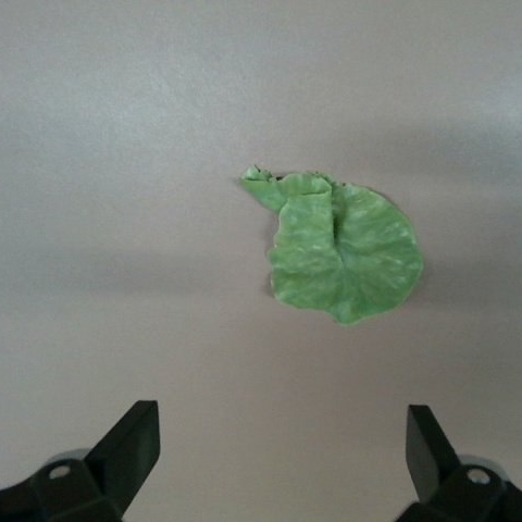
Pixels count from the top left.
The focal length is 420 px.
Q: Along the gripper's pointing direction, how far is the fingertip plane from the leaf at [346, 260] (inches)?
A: 6.0 in
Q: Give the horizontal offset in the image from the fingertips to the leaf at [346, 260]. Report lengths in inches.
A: Right: 1.4 in
